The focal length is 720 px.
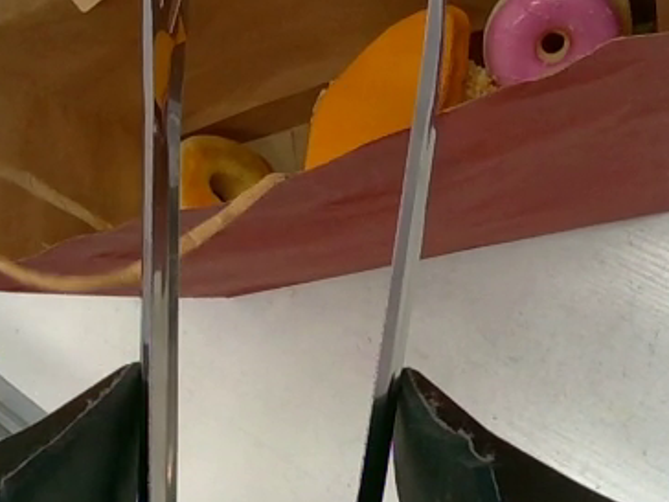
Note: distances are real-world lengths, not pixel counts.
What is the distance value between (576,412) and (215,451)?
0.26 metres

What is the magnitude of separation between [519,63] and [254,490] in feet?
1.13

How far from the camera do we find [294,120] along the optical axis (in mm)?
506

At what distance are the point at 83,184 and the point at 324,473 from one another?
257 millimetres

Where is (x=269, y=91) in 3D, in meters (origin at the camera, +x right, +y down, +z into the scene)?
(-0.042, -0.102, 0.470)

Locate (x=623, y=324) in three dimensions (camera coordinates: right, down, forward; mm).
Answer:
(170, 44, 429)

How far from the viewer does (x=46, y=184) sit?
1.214ft

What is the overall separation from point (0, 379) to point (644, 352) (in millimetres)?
543

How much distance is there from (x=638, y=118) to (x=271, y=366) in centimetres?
34.2

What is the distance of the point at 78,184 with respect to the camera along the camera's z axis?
0.39 meters

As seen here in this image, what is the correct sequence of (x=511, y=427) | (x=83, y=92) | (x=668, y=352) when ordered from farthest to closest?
1. (x=511, y=427)
2. (x=668, y=352)
3. (x=83, y=92)

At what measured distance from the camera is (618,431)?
16.70 inches

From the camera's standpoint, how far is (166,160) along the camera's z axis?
5.87 inches

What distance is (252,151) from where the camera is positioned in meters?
0.51

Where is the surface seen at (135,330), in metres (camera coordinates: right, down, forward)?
(-0.164, 0.065, 0.581)

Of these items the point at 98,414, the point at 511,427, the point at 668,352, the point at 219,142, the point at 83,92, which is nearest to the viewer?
the point at 98,414

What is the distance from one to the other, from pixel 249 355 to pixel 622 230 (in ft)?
0.88

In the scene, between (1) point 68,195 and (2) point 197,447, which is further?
(2) point 197,447

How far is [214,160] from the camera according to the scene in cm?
46.8

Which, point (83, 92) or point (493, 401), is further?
point (493, 401)

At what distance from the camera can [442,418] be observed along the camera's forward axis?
0.367ft

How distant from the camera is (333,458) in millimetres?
498
